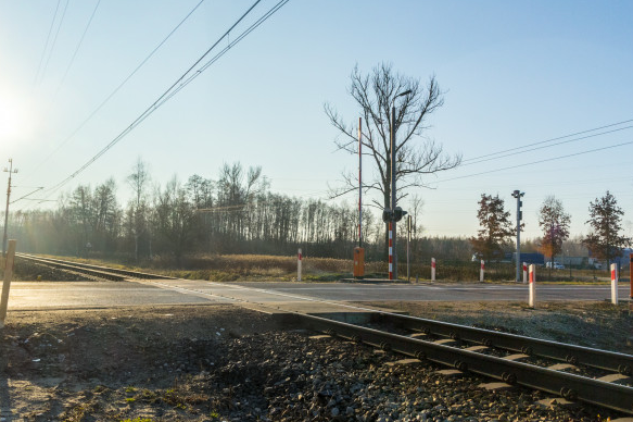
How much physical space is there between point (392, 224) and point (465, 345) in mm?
16434

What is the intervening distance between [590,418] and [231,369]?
155 inches

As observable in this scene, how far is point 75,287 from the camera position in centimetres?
1460

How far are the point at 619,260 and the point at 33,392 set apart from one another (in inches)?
3443

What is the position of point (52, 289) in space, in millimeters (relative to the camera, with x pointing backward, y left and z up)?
(-13625, 6739, -2015)

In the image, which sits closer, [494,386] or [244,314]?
[494,386]

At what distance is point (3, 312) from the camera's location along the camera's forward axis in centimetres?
758

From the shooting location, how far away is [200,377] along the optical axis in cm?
653

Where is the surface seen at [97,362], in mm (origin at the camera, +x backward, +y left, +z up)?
(-6749, 2757, -1905)

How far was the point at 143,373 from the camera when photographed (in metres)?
6.61

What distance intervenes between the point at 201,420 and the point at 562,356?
5.38m

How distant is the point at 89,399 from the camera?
552cm

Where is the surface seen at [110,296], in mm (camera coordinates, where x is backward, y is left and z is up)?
(-12378, 4771, -1974)

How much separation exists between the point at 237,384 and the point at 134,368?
1.43 m

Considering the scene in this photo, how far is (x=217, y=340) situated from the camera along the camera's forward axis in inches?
316

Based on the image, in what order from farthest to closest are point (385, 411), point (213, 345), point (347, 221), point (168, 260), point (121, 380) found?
point (347, 221)
point (168, 260)
point (213, 345)
point (121, 380)
point (385, 411)

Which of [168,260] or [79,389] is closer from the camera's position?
[79,389]

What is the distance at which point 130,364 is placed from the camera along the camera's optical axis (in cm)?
684

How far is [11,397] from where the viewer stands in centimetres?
534

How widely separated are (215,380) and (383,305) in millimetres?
6752

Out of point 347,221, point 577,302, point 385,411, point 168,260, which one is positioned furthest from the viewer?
point 347,221

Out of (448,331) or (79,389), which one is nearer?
(79,389)

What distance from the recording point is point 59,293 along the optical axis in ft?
41.7
